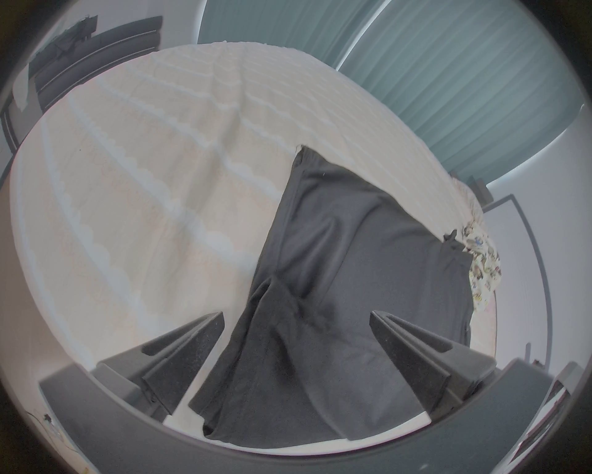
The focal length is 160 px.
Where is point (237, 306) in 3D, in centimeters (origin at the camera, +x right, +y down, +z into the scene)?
(-4.4, 5.3, 11.2)

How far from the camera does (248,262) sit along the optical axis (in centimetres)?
12.8

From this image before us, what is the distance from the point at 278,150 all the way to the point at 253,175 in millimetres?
59

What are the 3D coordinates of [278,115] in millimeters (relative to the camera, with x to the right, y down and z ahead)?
(-28, -196, 221)

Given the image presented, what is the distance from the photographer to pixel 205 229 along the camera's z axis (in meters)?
0.122

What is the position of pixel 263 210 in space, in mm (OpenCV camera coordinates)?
(-31, -25, 150)

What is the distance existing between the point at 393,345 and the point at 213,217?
0.153 metres

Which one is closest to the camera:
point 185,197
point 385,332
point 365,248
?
point 385,332

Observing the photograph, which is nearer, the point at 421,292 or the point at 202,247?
the point at 202,247

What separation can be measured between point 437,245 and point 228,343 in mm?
407

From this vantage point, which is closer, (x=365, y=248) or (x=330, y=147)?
(x=365, y=248)

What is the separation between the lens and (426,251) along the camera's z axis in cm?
25.3

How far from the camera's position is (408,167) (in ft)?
1.293

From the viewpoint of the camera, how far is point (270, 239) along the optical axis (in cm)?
14.1

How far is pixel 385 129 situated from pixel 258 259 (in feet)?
2.057

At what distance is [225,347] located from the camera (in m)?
0.097

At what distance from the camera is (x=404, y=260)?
0.692 ft

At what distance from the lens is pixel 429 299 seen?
0.212 metres

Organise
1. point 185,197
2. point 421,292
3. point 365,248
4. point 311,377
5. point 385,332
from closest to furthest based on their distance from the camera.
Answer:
point 385,332 → point 311,377 → point 185,197 → point 365,248 → point 421,292

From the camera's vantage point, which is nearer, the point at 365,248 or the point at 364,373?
the point at 364,373

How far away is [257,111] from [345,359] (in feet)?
1.093

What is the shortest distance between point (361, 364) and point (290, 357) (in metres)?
0.079

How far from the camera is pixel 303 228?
6.19 inches
